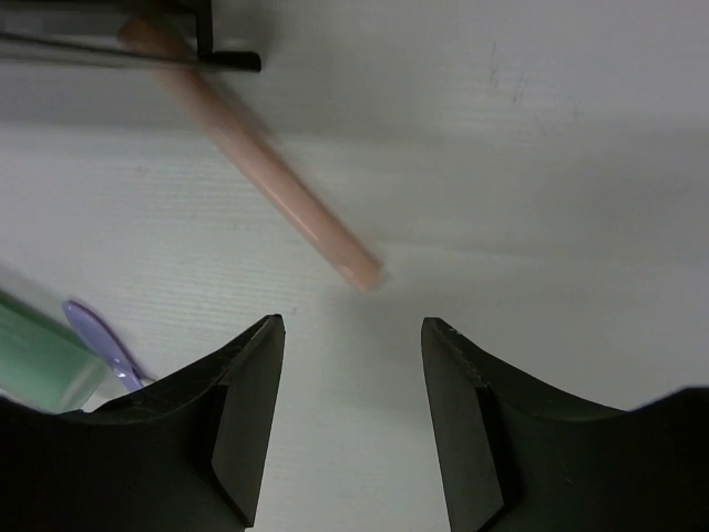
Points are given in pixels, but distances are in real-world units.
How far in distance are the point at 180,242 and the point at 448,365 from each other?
0.134m

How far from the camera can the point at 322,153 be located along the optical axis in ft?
0.555

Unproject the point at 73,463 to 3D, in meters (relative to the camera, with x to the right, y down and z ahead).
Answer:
(-0.030, 0.021, 0.046)

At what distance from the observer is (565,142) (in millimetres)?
158

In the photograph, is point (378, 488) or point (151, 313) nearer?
point (151, 313)

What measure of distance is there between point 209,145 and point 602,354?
7.36 inches

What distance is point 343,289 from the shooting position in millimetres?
190

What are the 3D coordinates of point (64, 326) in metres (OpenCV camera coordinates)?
(-0.141, 0.031, 0.213)

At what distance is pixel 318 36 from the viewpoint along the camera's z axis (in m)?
0.154

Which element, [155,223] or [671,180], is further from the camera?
[155,223]

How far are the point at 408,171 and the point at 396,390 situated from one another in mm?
103

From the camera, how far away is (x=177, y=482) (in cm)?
6.4

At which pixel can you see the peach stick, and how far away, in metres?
(256,156), 0.166 metres

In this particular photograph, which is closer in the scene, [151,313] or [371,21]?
[371,21]

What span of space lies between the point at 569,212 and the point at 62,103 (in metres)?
0.205

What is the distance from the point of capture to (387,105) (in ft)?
0.526

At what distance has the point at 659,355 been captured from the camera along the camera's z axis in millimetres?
186

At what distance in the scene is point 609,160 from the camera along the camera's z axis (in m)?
0.159
